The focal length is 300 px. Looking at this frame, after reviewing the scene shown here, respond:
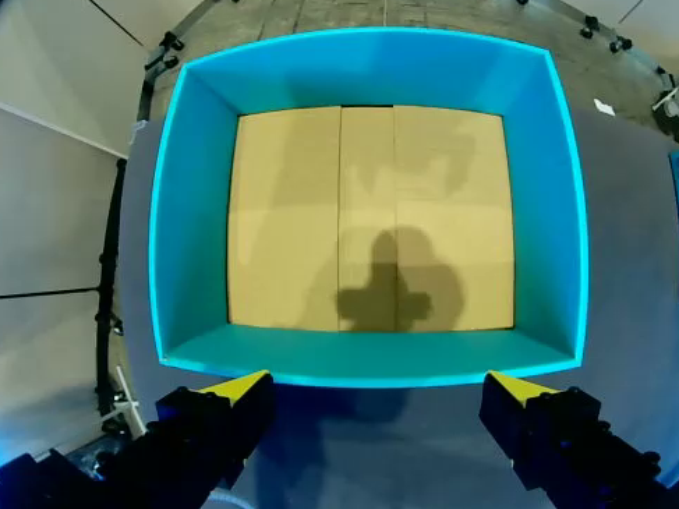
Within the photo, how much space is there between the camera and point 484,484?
30.3 centimetres

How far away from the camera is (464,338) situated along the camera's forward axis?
0.938 feet

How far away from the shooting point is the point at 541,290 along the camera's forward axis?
24.5cm

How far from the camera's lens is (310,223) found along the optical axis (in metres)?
0.35

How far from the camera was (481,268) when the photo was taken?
12.46 inches

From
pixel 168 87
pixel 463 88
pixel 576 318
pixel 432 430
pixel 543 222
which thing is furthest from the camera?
pixel 168 87

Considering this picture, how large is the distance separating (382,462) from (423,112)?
467mm

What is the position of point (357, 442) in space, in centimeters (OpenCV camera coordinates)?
(1.7, 24.9, 33.4)

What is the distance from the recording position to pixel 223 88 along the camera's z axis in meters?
0.29

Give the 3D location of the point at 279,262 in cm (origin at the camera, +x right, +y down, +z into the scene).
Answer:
(-7.3, 1.0, 35.1)

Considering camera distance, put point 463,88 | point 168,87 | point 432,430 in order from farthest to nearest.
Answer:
point 168,87, point 432,430, point 463,88

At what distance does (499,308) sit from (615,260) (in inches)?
8.51

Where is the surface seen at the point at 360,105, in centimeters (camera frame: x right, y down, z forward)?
(2.2, -19.0, 34.2)

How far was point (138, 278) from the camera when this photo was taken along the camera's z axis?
38.8 centimetres

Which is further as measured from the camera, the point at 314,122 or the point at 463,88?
the point at 314,122

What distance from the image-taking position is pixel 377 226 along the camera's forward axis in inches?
13.20

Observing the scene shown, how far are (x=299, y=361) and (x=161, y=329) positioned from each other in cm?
13.1

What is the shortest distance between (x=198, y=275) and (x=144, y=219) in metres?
0.19

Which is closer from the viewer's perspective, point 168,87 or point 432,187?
point 432,187

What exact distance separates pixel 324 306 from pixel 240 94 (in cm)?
27.9

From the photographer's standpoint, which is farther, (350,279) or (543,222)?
(350,279)

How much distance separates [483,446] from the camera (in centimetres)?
30.8

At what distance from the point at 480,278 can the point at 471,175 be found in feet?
0.41
